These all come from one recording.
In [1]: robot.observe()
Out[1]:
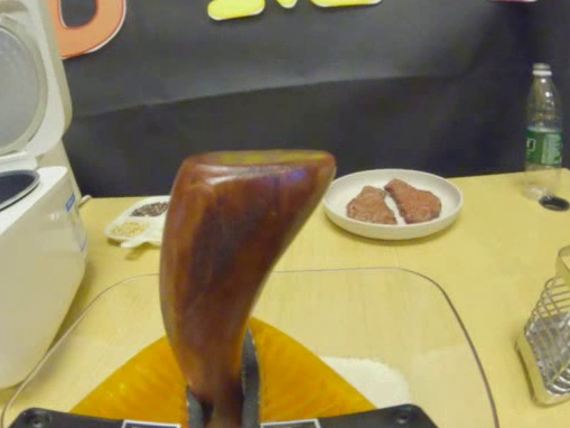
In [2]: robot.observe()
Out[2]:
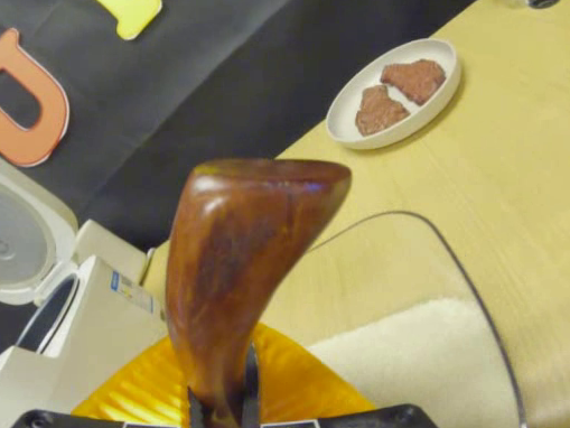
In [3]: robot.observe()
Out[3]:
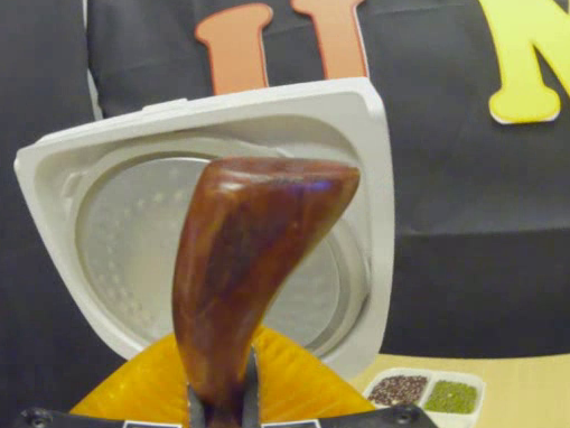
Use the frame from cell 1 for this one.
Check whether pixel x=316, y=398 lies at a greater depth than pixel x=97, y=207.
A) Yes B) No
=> B
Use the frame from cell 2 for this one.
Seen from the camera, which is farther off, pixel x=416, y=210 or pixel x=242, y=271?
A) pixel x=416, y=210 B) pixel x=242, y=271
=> A
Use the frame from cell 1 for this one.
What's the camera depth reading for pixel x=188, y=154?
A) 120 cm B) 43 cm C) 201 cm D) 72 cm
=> D
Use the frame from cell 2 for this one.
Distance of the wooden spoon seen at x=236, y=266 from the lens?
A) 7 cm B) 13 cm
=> A
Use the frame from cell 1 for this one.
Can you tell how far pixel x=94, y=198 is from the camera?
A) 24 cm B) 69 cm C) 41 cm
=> B
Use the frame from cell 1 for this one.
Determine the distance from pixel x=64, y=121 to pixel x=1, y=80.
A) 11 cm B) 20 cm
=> A
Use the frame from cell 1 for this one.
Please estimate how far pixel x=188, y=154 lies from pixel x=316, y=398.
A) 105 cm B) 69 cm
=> B
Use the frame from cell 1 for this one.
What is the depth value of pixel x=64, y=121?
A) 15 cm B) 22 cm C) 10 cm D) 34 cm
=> D
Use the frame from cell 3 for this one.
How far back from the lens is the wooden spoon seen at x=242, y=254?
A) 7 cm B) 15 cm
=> A
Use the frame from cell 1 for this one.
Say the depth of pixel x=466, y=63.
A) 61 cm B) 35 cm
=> A
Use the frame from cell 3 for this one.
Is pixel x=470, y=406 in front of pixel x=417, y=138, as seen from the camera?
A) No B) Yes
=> B
